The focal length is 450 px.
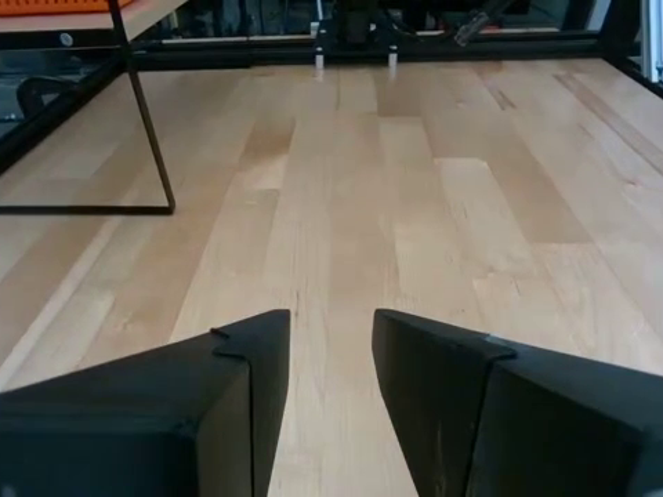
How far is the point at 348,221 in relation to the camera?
1.225 feet

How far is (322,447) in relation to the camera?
0.696 feet

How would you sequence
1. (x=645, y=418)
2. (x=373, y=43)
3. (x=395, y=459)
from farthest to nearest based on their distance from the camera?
(x=373, y=43), (x=395, y=459), (x=645, y=418)

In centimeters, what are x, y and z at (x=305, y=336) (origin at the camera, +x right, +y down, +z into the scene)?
(-1.6, 5.3, 26.9)

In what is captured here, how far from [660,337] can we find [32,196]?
1.664 feet

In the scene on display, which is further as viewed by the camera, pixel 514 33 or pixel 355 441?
pixel 514 33

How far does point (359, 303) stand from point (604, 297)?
6.18 inches

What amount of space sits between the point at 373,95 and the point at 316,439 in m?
0.519

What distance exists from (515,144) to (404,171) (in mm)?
141

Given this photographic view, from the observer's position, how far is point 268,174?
442 millimetres

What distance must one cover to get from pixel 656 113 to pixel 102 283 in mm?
635

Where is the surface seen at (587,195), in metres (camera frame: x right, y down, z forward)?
(0.222, -0.046, 0.408)

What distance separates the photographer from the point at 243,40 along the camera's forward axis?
2.600 feet

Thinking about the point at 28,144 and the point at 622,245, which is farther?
the point at 28,144

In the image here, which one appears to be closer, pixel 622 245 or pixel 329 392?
pixel 329 392

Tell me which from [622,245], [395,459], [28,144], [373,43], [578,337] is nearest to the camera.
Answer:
[395,459]

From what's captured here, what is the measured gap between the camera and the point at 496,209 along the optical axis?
15.31 inches

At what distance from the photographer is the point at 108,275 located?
313mm

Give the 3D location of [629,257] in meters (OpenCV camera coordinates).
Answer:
(0.211, 0.007, 0.336)

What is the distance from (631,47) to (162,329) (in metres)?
0.794

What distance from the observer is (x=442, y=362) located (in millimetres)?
75

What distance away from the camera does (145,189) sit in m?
0.416

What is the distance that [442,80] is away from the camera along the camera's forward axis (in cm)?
68.2
